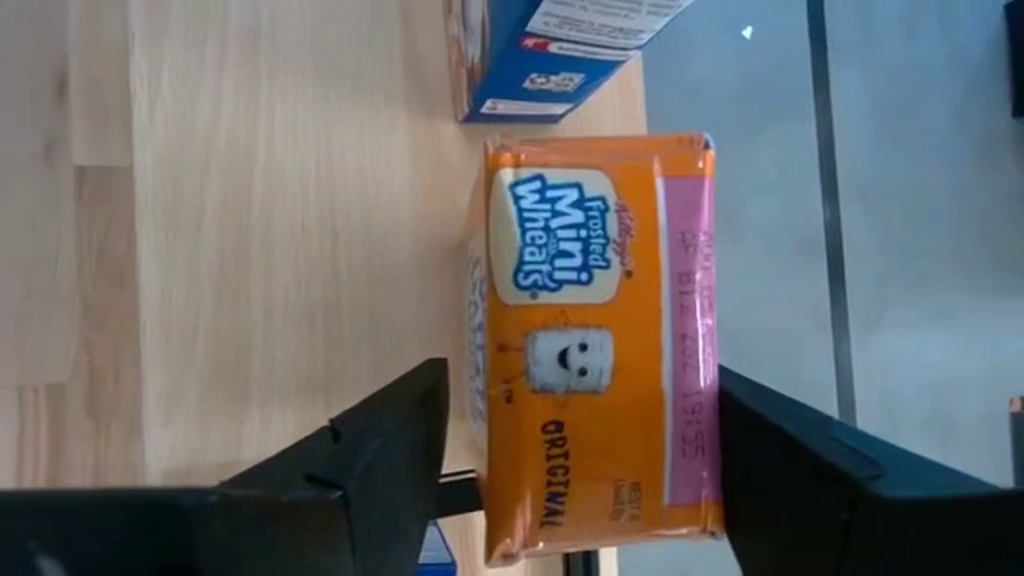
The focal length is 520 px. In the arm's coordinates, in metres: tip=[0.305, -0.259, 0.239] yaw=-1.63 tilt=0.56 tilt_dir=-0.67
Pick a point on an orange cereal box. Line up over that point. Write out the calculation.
Orange cereal box: at (592, 360)
Where the gripper would land: (571, 377)
Error right in the image ~ -0.008 m (as if seen from straight overhead; perspective puts the point's pixel right of the landing spot)
Error up in the image ~ 0.005 m
Image right, in the arm's axes = (cos(yaw), sin(yaw)) = (cos(-1.63), sin(-1.63)) = (-0.059, -0.998)
Image up, in the arm's axes = (-sin(yaw), cos(yaw)) = (0.998, -0.059)
Move = error right * image right + error up * image up = -0.008 * (-0.059, -0.998) + 0.005 * (0.998, -0.059) = (0.005, 0.008) m
New position = tip + move = (0.305, -0.259) + (0.005, 0.008) = (0.310, -0.251) m
Length of the move = sqrt(0.005**2 + 0.008**2) = 0.009 m
Lined up before the move (within 0.02 m)? 0.009 < 0.02, so yes
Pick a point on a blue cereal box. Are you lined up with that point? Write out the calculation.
Blue cereal box: at (538, 50)
Where the gripper would land: (571, 377)
Error right in the image ~ 0.004 m
Error up in the image ~ 0.087 m
Image right, in the arm's axes = (cos(yaw), sin(yaw)) = (cos(-1.63), sin(-1.63)) = (-0.059, -0.998)
Image up, in the arm's axes = (-sin(yaw), cos(yaw)) = (0.998, -0.059)
Move = error right * image right + error up * image up = 0.004 * (-0.059, -0.998) + 0.087 * (0.998, -0.059) = (0.087, -0.009) m
New position = tip + move = (0.305, -0.259) + (0.087, -0.009) = (0.392, -0.268) m
Length of the move = sqrt(0.087**2 + (-0.009)**2) = 0.087 m
Lined up (within 0.02 m)? 0.087 >= 0.02, so no
